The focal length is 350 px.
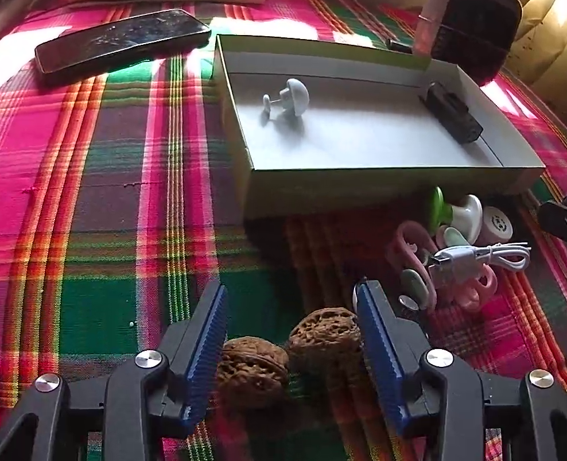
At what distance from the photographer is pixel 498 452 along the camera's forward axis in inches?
4.99

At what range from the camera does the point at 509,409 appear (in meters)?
0.063

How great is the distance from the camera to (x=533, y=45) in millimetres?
604

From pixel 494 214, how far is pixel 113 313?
0.222 m

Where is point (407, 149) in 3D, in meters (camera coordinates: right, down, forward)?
(0.092, -0.059, 0.247)

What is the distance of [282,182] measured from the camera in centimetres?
16.2

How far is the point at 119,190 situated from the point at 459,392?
0.178 m

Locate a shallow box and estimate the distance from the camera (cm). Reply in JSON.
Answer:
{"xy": [383, 183], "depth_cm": 18.1}

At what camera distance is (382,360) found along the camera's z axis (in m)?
0.086

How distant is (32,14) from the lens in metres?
0.294

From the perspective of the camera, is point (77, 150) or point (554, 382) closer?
point (554, 382)

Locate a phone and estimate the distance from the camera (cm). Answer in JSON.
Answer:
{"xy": [119, 43], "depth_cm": 24.6}

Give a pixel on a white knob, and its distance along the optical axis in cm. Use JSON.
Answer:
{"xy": [291, 97], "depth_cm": 22.2}

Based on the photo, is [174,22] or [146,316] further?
[174,22]

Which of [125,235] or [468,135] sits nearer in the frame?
[125,235]

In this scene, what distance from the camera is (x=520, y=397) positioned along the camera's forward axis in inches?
2.52

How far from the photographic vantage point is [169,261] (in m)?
0.160

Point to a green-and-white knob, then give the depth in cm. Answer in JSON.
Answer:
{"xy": [455, 212], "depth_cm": 18.2}

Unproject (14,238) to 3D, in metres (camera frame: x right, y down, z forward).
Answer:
(-0.139, 0.008, 0.144)

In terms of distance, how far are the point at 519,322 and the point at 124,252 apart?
224 millimetres

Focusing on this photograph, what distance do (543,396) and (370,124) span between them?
23.0cm

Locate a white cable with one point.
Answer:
(481, 258)
